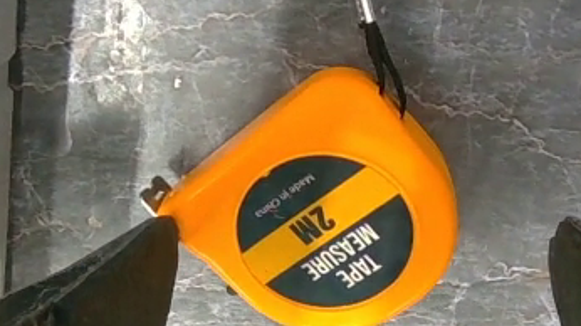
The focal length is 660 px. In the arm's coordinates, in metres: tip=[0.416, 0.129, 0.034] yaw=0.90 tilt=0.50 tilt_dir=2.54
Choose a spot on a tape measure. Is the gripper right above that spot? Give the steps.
Tape measure: at (323, 214)
Going straight down, the gripper lands at: (360, 230)
Offset right in the picture: about -0.008 m
Offset up in the picture: about 0.004 m
Picture right, in the arm's axes = (cos(yaw), sin(yaw)) = (cos(0.90), sin(0.90)) = (0.622, 0.783)
Picture up, in the arm's axes = (-sin(yaw), cos(yaw)) = (-0.783, 0.622)
Move = offset right * picture right + offset up * picture up = -0.008 * (0.622, 0.783) + 0.004 * (-0.783, 0.622) = (-0.008, -0.004) m
Target = tip + move = (0.416, 0.129) + (-0.008, -0.004) = (0.408, 0.125) m
Distance to move = sqrt((-0.008)^2 + (-0.004)^2) = 0.009 m
Lined up (within 0.02 m)? 0.009 < 0.02, so yes
